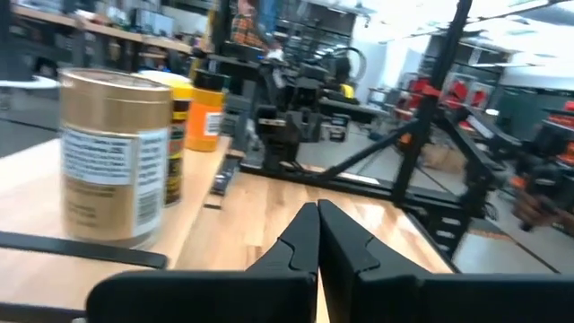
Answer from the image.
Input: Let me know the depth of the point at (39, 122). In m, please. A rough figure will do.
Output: ~2.35 meters.
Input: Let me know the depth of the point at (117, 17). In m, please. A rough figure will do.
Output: ~2.30 meters.
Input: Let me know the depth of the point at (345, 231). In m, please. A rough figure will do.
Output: ~0.08 meters.
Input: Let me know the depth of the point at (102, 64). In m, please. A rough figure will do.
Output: ~2.26 meters.
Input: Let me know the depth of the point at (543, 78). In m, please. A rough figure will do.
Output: ~4.53 meters.
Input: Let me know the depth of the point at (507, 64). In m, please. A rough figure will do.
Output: ~4.80 meters.
